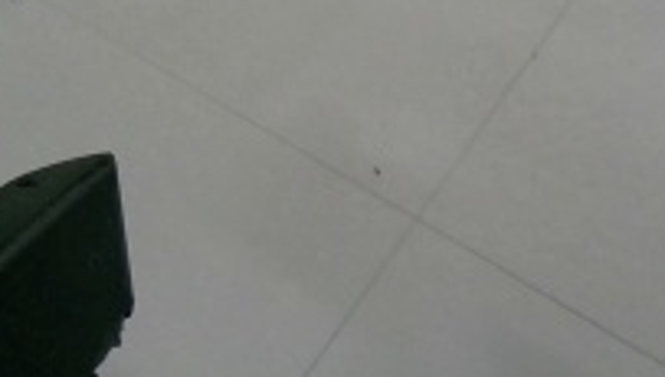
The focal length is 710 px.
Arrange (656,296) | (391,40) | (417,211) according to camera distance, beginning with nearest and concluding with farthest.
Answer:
(656,296) < (417,211) < (391,40)

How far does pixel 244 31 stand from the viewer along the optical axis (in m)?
0.226

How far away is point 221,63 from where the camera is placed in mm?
223

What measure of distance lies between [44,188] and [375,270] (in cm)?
11.0

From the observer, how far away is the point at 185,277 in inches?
7.70

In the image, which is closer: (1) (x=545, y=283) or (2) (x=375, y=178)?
(1) (x=545, y=283)

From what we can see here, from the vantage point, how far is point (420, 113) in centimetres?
19.7

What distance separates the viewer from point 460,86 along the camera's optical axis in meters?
0.197

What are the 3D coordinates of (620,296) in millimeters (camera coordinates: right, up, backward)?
(68, -25, -162)

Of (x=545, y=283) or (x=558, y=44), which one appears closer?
(x=545, y=283)

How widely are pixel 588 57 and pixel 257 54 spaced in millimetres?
99

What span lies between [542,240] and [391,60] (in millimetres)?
70

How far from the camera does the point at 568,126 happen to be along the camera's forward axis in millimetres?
183

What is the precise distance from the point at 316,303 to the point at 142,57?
0.340ft

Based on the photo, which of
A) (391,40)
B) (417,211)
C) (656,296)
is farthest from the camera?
(391,40)

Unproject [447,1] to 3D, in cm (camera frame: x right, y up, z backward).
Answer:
(3.5, 5.7, -21.1)

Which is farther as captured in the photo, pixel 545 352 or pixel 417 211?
pixel 417 211

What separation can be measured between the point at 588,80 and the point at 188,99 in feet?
0.387

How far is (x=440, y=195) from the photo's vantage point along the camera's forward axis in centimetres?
18.6

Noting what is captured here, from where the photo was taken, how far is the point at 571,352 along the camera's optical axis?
0.526 feet

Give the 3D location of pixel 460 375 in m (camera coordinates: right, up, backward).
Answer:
(0.030, -0.043, -0.165)

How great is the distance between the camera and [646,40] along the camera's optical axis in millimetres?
188
